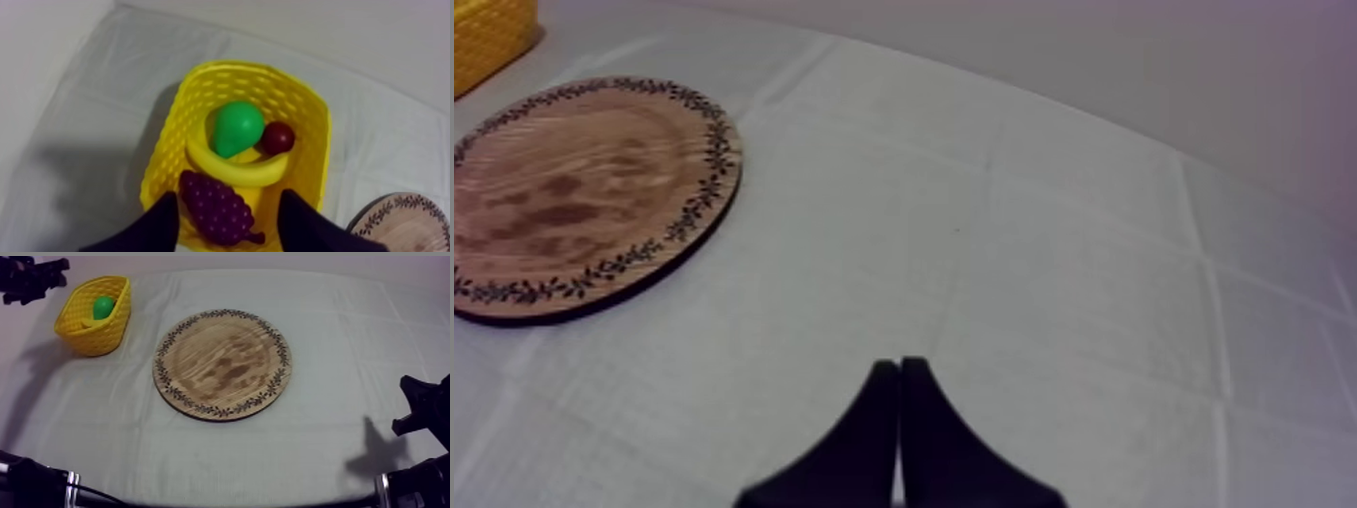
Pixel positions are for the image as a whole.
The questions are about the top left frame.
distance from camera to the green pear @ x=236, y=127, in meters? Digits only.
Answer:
0.366
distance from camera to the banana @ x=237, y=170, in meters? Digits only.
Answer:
0.364
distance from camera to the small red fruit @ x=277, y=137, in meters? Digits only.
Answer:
0.380
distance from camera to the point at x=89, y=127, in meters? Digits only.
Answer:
0.398
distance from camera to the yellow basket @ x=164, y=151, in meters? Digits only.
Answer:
0.298
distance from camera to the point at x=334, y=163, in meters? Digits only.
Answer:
0.426
